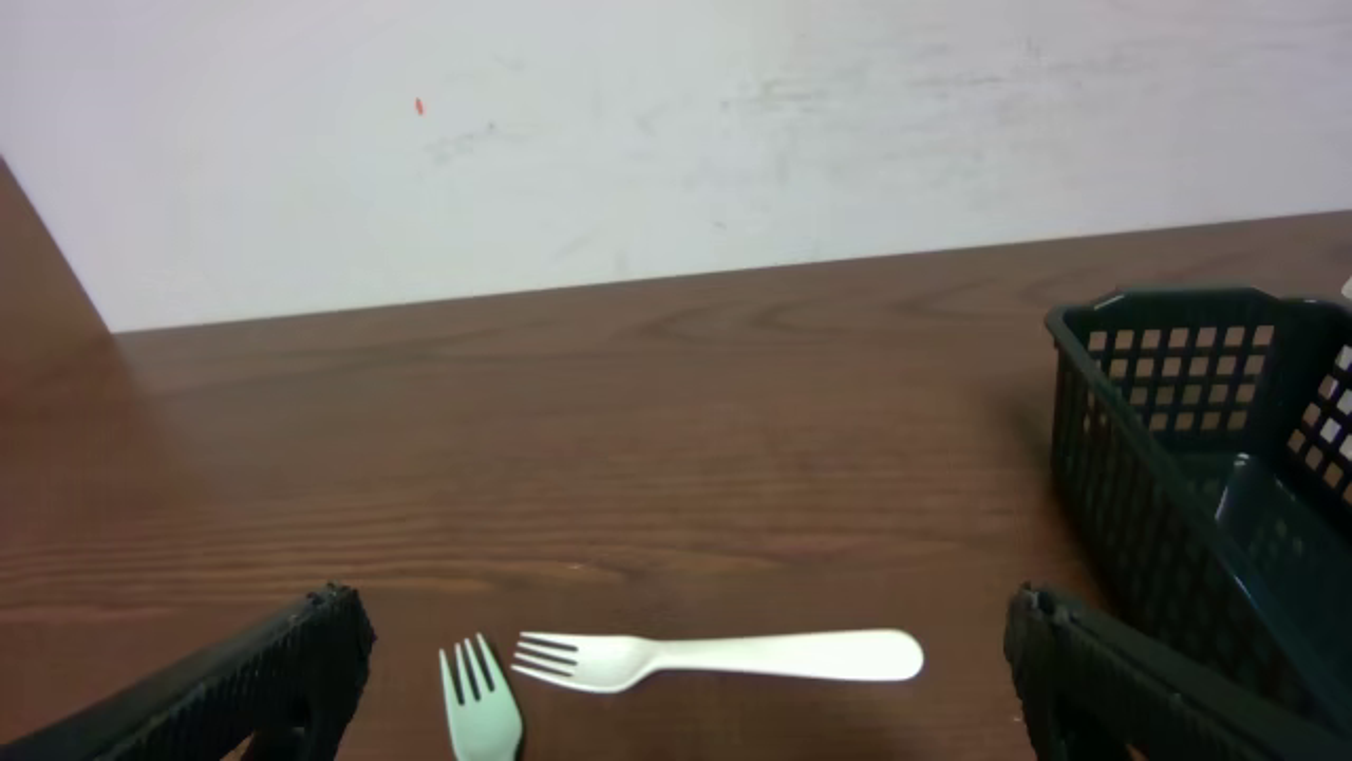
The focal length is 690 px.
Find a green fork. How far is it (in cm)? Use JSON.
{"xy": [482, 709], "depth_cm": 26.6}
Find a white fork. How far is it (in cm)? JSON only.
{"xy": [719, 658], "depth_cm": 27.7}
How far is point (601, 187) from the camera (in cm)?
55.3
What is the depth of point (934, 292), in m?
0.534
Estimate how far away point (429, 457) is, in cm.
41.6
